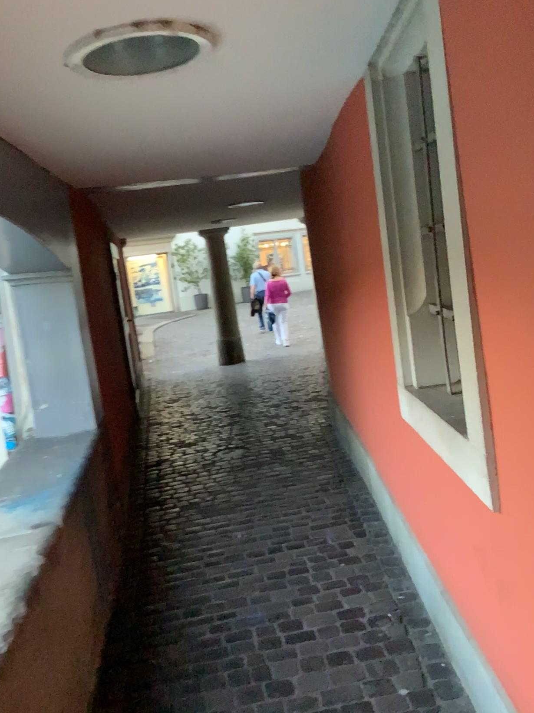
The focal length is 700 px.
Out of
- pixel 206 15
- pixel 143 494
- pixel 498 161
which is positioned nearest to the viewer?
pixel 498 161

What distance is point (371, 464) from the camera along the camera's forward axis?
3830 millimetres

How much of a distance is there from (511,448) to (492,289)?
12.8 inches

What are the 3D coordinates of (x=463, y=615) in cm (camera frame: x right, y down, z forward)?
(58, 76, 209)

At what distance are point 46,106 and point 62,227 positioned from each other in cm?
124

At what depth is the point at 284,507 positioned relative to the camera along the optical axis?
3.98 metres

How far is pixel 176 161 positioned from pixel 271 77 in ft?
4.67

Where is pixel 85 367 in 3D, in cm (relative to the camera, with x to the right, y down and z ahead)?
(-96, 6, 366)

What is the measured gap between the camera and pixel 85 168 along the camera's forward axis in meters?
3.33

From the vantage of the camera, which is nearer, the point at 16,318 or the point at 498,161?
the point at 498,161

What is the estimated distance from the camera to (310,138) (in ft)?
11.2

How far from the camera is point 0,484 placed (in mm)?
2897

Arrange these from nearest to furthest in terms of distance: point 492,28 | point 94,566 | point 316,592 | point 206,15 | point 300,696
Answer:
point 492,28, point 206,15, point 300,696, point 94,566, point 316,592

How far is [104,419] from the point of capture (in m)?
3.69

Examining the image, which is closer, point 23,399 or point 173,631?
point 173,631

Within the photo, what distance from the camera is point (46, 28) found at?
4.85 feet

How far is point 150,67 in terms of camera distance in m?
1.86

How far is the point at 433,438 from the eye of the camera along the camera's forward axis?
7.28 feet

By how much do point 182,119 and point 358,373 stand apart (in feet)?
5.48

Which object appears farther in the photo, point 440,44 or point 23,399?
point 23,399

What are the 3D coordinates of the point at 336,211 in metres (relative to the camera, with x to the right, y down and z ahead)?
(0.41, -0.86, 4.07)

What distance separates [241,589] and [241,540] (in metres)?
0.54

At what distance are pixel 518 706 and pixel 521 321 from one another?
896 mm
